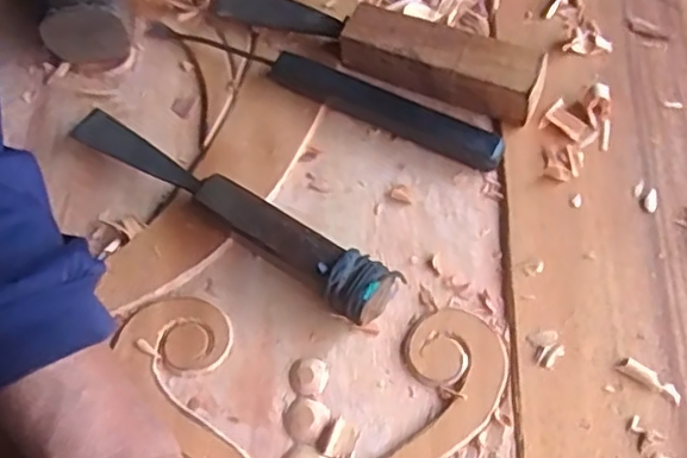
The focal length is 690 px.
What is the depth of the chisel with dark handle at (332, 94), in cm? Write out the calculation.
Opposite edges: (156, 24), (499, 164)
Real size ≈ 23.8 cm
Apparent size = sqrt((499 - 156)^2 + (164 - 24)^2) = 370 px
Depth = focal length * real size / apparent size = 690 * 23.8 / 370 = 44.4 cm
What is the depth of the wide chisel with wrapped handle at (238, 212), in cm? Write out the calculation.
Opposite edges: (74, 129), (387, 305)
Real size ≈ 20.8 cm
Apparent size = sqrt((387 - 74)^2 + (305 - 129)^2) = 359 px
Depth = focal length * real size / apparent size = 690 * 20.8 / 359 = 40.0 cm
